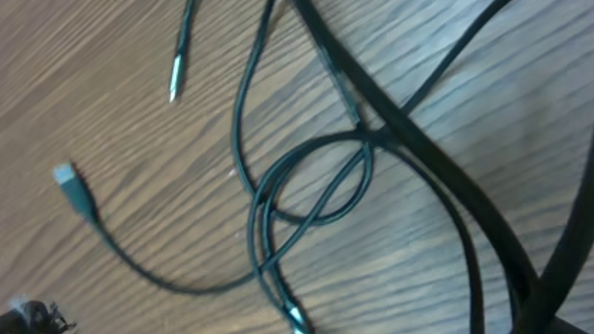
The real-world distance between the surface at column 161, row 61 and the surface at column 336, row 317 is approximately 197 millimetres.
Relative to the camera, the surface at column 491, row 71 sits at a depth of 229 millimetres.
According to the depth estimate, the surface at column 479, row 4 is 228 millimetres from the camera.
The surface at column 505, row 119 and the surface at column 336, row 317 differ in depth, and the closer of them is the surface at column 505, row 119.
